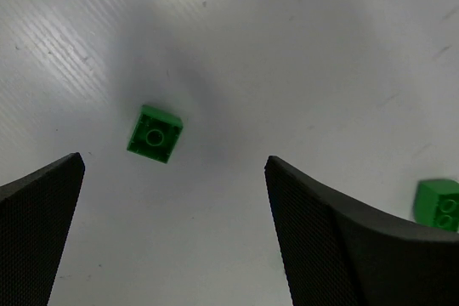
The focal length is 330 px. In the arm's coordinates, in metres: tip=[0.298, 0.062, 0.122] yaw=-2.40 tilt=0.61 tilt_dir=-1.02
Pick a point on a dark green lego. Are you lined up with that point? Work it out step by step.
Dark green lego: at (157, 130)
Going straight down, the gripper lands at: (160, 103)
Offset right in the image: about -0.004 m
Offset up in the image: about -0.014 m
Image right, in the arm's axes = (cos(yaw), sin(yaw)) = (cos(-2.40), sin(-2.40)) = (-0.737, -0.675)
Image up, in the arm's axes = (-sin(yaw), cos(yaw)) = (0.675, -0.737)
Move = offset right * image right + offset up * image up = -0.004 * (-0.737, -0.675) + (-0.014) * (0.675, -0.737) = (-0.007, 0.013) m
Target = tip + move = (0.298, 0.062) + (-0.007, 0.013) = (0.291, 0.075) m
Length of the move = sqrt((-0.007)^2 + 0.013^2) = 0.015 m
Lined up (within 0.02 m)? 0.015 < 0.02, so yes
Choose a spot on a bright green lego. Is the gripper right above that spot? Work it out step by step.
Bright green lego: at (437, 198)
Going straight down, the gripper lands at: (160, 103)
Offset right in the image: about 0.234 m
Offset up in the image: about -0.083 m
Image right, in the arm's axes = (cos(yaw), sin(yaw)) = (cos(-2.40), sin(-2.40)) = (-0.737, -0.675)
Image up, in the arm's axes = (-sin(yaw), cos(yaw)) = (0.675, -0.737)
Move = offset right * image right + offset up * image up = 0.234 * (-0.737, -0.675) + (-0.083) * (0.675, -0.737) = (-0.228, -0.097) m
Target = tip + move = (0.298, 0.062) + (-0.228, -0.097) = (0.070, -0.035) m
Length of the move = sqrt((-0.228)^2 + (-0.097)^2) = 0.248 m
Lined up (within 0.02 m)? 0.248 >= 0.02, so no
